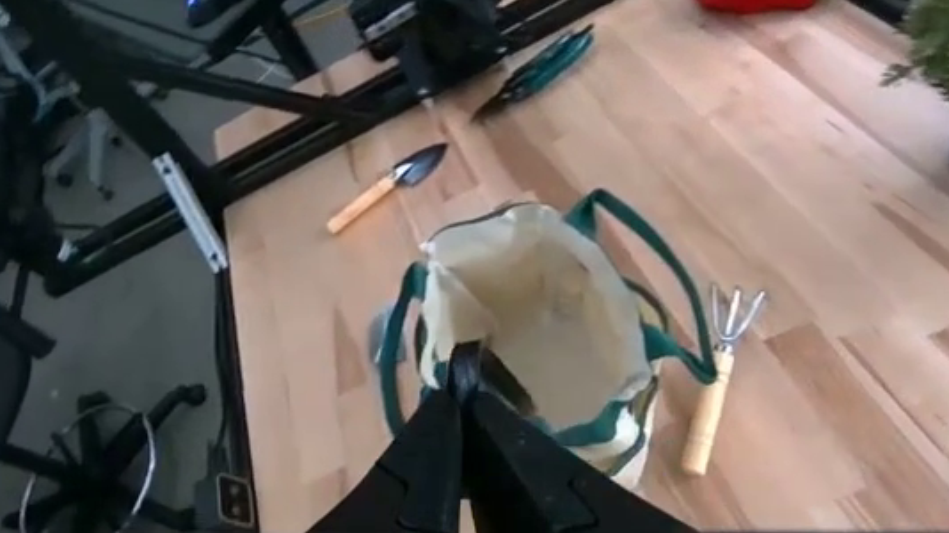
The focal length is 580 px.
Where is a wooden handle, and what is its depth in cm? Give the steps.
Position in the image: (709, 409)
Edge pixels: (691, 474), (723, 352)
Apparent size = sqrt((723 - 691)^2 + (474 - 352)^2) = 126 px
Real size: about 9.5 cm
Distance from the camera = focal length * real size / apparent size = 580 * 9.5 / 126 = 43.7 cm
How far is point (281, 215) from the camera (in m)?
0.737
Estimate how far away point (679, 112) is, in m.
0.584
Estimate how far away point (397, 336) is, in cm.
40.8
